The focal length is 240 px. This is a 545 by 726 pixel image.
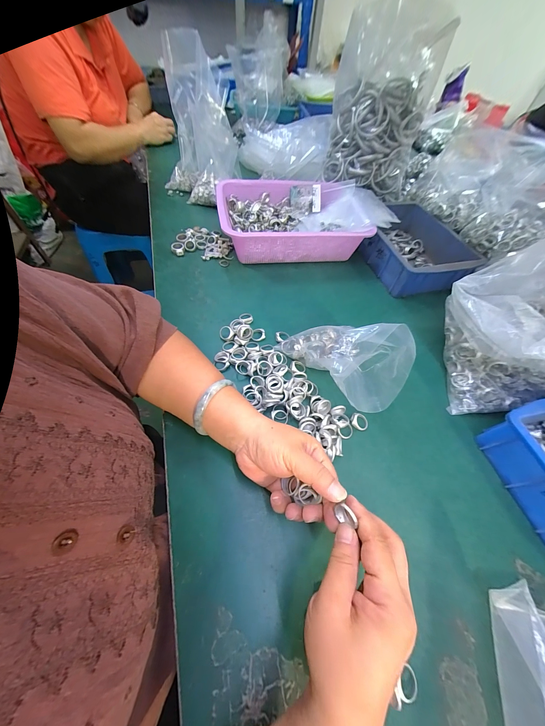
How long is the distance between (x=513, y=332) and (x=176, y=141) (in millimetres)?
1036

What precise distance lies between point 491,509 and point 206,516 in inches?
13.06

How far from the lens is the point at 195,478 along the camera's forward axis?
27.7 centimetres

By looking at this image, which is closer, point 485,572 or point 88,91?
point 485,572

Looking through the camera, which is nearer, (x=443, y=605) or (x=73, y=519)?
(x=73, y=519)

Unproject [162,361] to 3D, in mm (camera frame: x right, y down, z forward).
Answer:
(-127, -2, 279)

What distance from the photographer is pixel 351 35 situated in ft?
1.797

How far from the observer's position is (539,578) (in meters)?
0.255

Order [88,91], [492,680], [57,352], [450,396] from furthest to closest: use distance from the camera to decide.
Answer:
[88,91] → [450,396] → [492,680] → [57,352]

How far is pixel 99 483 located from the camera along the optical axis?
0.179 metres

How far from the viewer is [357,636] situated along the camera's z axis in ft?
0.482

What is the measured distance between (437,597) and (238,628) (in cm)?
19.4

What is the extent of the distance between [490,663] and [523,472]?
18.2 centimetres

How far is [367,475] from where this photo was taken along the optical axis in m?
0.298

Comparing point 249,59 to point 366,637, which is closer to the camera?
point 366,637

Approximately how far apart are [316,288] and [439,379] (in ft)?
0.886

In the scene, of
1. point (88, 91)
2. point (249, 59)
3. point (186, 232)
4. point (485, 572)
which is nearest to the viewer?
point (485, 572)

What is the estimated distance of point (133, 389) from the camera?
0.917 feet

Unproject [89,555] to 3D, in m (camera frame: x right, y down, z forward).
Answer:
(-0.127, 0.133, 0.169)

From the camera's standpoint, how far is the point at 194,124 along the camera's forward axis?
531 mm

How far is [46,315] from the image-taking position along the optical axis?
0.568 feet

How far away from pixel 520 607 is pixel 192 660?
0.299 metres

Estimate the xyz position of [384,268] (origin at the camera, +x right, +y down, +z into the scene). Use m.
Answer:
(0.229, -0.193, 0.495)
